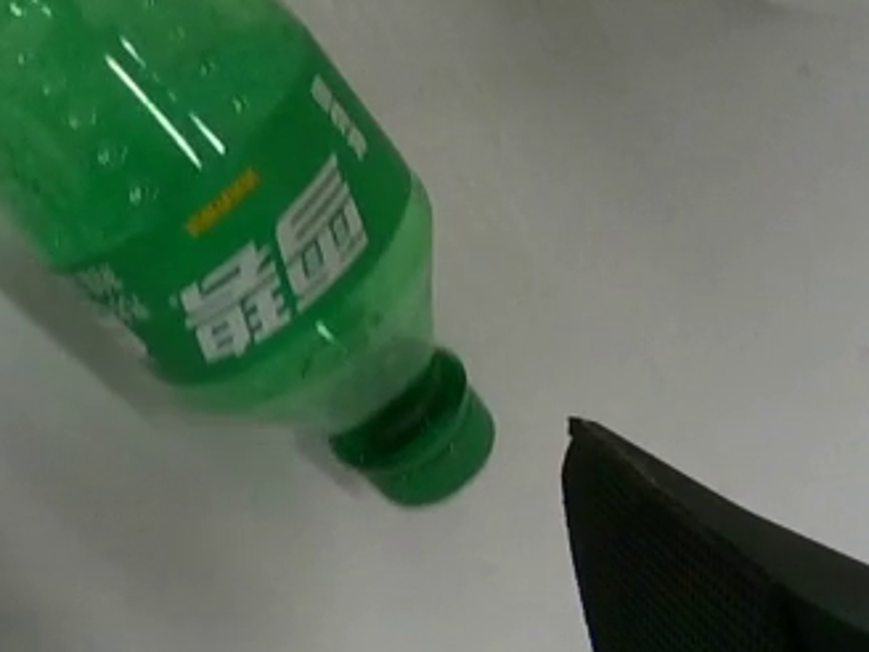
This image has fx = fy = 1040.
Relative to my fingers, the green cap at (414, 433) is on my right.
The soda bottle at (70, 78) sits six centimetres from the gripper's fingertips.
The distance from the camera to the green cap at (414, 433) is twenty-one centimetres.
